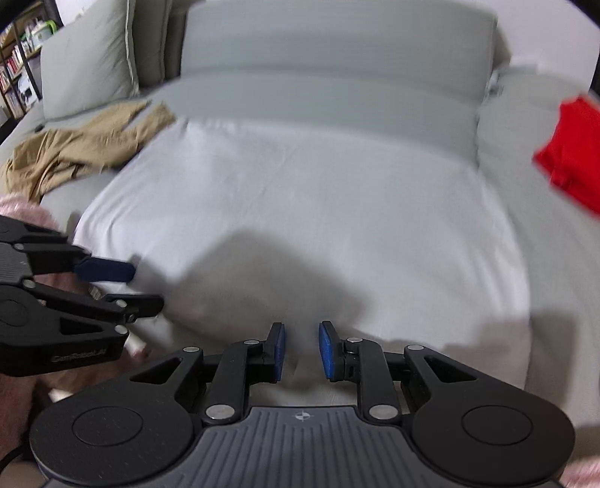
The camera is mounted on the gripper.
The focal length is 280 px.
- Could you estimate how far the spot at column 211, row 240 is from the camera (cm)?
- 20.0 cm
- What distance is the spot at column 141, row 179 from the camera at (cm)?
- 26.0 cm
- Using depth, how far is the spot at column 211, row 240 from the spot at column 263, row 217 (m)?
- 0.043 m
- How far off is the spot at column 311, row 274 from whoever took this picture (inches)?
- 7.1 in
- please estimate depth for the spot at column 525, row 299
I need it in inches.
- 6.8 in
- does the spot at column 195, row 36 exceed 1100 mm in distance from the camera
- no
